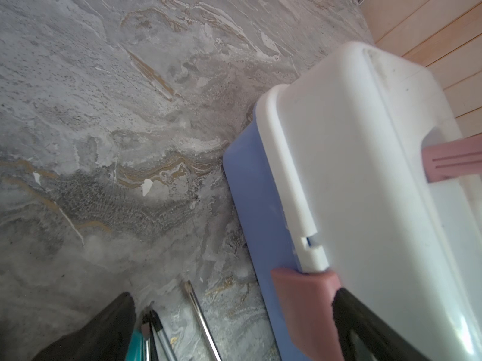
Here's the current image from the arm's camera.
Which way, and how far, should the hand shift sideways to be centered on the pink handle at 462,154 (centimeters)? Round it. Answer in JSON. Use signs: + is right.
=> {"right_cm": 12}
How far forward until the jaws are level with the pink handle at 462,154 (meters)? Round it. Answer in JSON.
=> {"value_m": 0.04}
